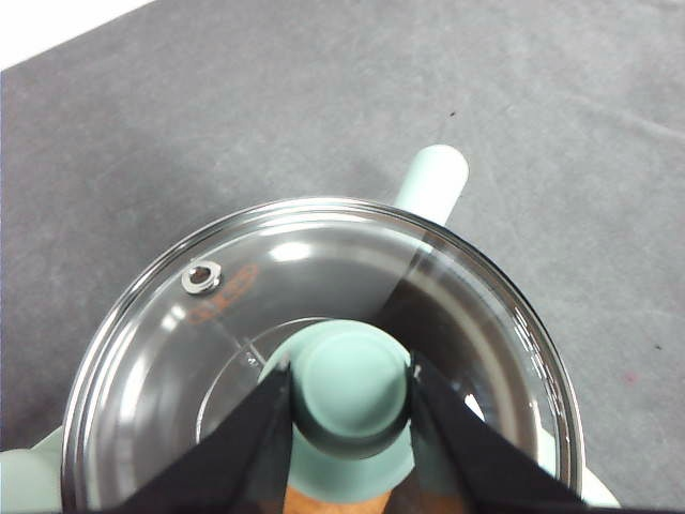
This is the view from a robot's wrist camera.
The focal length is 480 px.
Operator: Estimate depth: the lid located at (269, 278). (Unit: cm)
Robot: 18.3 centimeters
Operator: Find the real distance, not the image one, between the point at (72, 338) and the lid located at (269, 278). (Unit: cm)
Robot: 20.6 centimeters
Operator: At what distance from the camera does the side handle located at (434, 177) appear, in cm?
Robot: 26.0 centimeters
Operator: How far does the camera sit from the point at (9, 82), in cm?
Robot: 40.7 centimeters
